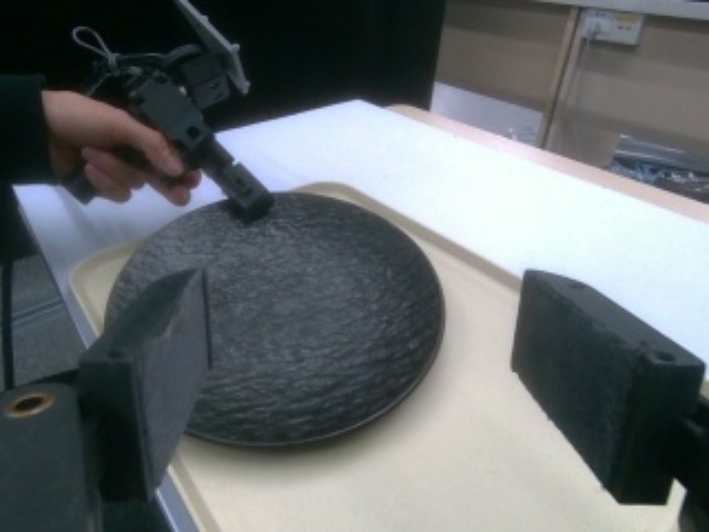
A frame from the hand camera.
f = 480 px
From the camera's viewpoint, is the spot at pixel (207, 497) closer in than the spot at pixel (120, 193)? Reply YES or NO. YES
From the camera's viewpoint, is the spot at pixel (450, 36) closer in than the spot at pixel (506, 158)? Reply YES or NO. NO
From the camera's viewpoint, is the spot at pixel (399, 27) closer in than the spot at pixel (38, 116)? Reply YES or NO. NO
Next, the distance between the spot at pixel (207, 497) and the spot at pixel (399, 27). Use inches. About 37.8 inches.
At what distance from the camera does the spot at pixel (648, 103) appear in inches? That's 37.0 inches.
